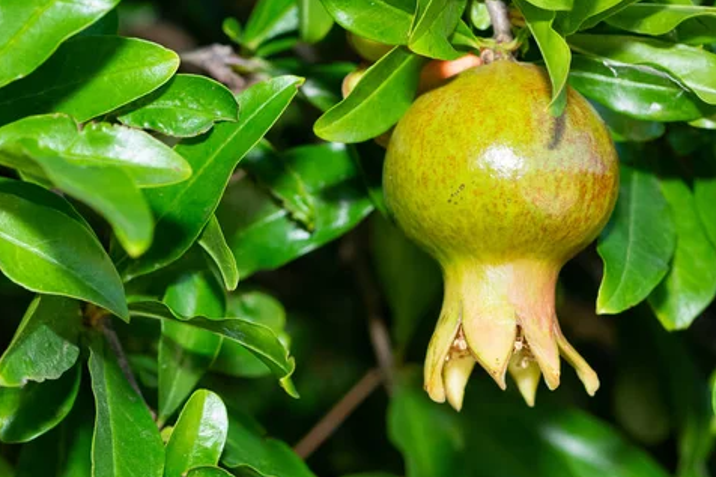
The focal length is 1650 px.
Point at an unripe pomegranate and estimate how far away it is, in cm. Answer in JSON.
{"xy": [501, 217], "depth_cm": 30.4}
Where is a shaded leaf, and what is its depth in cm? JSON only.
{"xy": [80, 82], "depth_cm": 32.2}
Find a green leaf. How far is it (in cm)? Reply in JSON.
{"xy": [707, 77], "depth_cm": 32.7}
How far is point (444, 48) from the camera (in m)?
0.320
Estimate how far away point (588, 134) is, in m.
0.311
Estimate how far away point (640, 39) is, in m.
0.337
